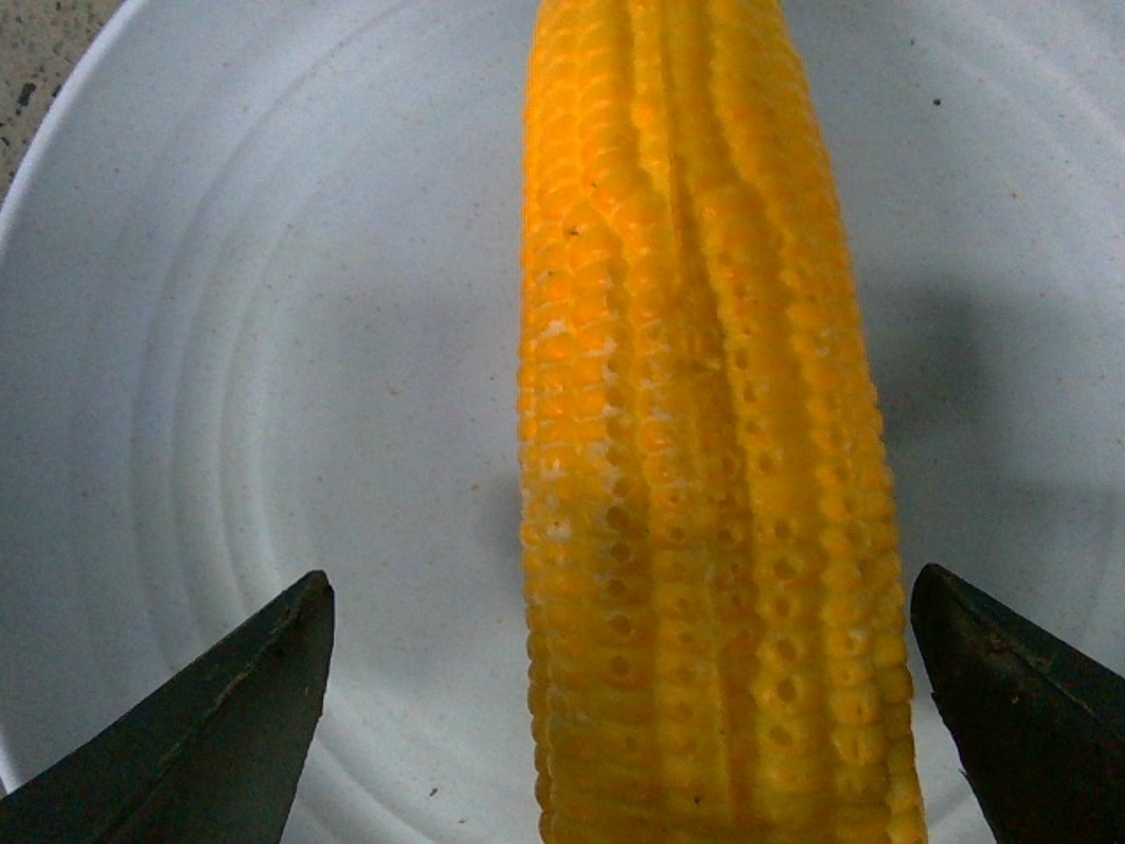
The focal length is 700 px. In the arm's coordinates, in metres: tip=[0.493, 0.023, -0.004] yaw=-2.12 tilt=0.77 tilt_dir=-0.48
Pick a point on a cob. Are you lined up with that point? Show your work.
Cob: pixel (704, 475)
Spot straight below the gripper: (617, 587)
Offset right in the image ≈ 0.009 m
Offset up in the image ≈ 0.012 m
Image right, in the arm's axes = (cos(yaw), sin(yaw)) = (cos(-2.12), sin(-2.12)) = (-0.522, -0.853)
Image up, in the arm's axes = (-sin(yaw), cos(yaw)) = (0.853, -0.522)
Move = offset right * image right + offset up * image up = 0.009 * (-0.522, -0.853) + 0.012 * (0.853, -0.522) = (0.006, -0.014) m
New position = tip + move = (0.493, 0.023) + (0.006, -0.014) = (0.499, 0.009) m
Length of the move = sqrt(0.006^2 + (-0.014)^2) = 0.015 m
Lined up (within 0.02 m)? 0.015 < 0.02, so yes
